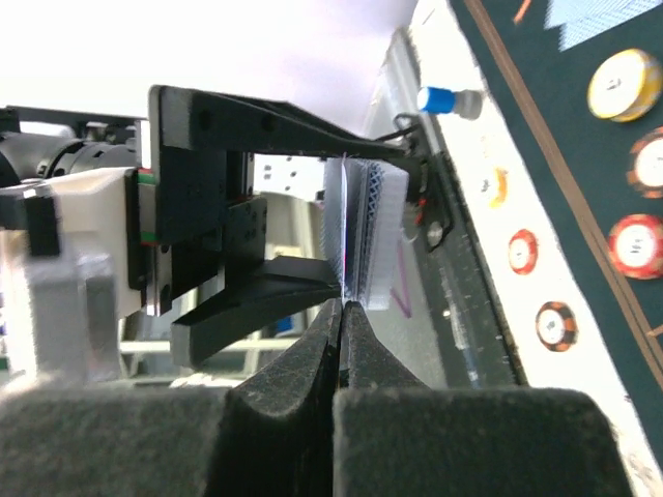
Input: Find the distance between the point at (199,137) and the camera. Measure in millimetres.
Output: 169 mm
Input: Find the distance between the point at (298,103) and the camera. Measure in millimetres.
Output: 831 mm
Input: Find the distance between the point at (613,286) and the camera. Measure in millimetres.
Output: 293 mm
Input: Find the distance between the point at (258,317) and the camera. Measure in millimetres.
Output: 217 mm
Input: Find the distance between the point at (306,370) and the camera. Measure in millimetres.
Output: 87 mm
